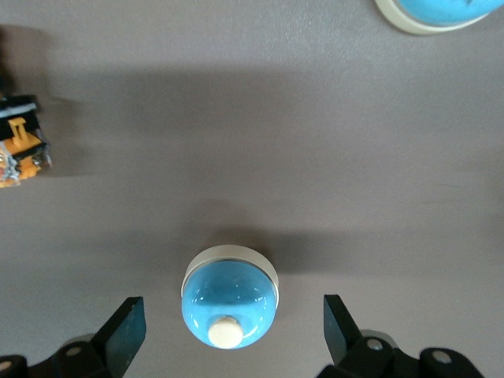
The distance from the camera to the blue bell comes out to 17 cm.
